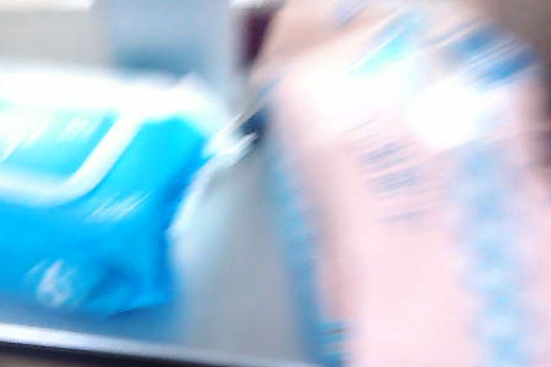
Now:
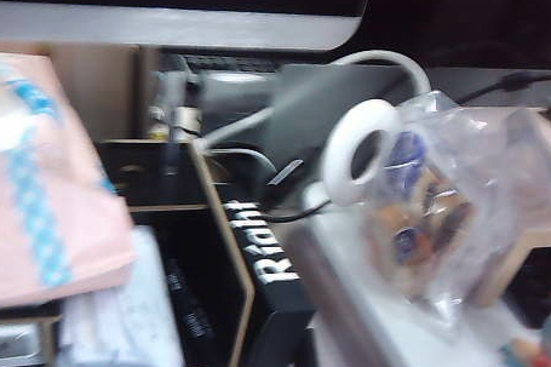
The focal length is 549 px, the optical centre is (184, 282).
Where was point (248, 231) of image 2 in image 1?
out of view
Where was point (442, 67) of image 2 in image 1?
out of view
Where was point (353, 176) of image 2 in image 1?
out of view
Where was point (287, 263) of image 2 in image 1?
out of view
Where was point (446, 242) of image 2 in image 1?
out of view
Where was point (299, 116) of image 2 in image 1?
out of view
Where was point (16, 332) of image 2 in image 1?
out of view
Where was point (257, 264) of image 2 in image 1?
out of view
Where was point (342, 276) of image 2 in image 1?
out of view
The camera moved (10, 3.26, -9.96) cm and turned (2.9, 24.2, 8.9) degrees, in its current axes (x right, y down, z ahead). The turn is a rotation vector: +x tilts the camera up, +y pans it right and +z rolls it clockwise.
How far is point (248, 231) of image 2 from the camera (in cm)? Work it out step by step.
Match in image 1: out of view, so can't triangulate
Estimated depth ≈ 46.5 cm
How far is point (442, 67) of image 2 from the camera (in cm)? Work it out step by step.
Match in image 1: out of view, so can't triangulate
Estimated depth ≈ 59.2 cm
